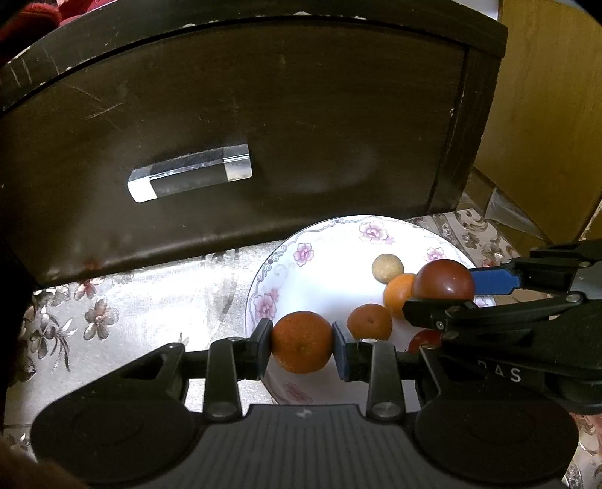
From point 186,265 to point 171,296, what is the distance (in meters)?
0.033

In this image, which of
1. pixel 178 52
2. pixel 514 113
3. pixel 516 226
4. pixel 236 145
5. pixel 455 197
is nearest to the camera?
pixel 178 52

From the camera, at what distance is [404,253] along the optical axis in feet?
0.751

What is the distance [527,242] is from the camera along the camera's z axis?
0.574m

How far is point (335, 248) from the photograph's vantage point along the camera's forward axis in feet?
0.761

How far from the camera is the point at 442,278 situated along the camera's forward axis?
153mm

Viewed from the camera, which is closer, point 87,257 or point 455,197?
point 87,257

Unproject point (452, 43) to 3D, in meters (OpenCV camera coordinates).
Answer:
(0.118, -0.170, 0.145)

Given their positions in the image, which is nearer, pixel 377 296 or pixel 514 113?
pixel 377 296

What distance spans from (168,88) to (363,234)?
0.188 meters

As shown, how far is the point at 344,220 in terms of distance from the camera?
232 millimetres

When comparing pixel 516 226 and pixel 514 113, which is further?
pixel 516 226

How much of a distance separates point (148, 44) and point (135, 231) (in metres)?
0.153

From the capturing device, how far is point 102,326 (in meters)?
0.197

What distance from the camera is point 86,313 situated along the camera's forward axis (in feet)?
0.665

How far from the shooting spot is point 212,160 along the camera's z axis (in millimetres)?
170

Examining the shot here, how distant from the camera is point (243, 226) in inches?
9.50

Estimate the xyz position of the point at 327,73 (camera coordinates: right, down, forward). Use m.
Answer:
(0.017, -0.126, 0.157)

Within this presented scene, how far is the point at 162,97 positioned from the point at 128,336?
0.185m

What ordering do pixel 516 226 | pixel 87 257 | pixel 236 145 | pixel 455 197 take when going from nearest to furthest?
pixel 236 145
pixel 87 257
pixel 455 197
pixel 516 226

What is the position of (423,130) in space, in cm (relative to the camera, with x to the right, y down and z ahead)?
(10.4, -11.1, 20.6)

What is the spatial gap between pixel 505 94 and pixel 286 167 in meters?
0.728

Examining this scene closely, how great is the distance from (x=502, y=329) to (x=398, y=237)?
5.85 inches
